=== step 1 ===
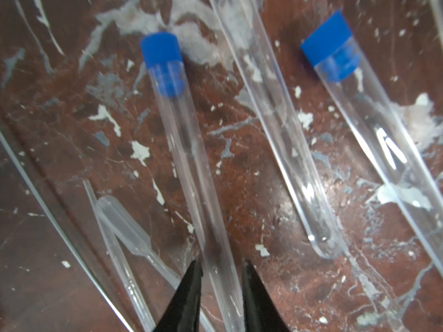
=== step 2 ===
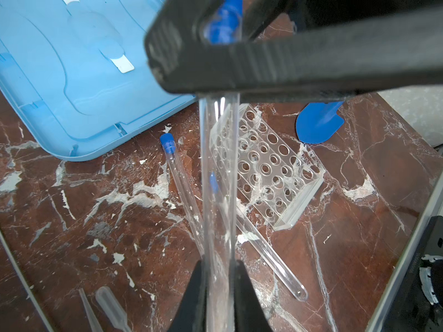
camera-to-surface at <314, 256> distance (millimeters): 223
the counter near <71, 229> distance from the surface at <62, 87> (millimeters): 156
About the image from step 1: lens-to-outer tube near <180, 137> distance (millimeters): 93
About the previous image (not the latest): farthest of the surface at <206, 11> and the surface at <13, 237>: surface at <13, 237>
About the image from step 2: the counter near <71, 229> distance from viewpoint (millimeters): 176
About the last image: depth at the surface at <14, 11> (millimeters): 242
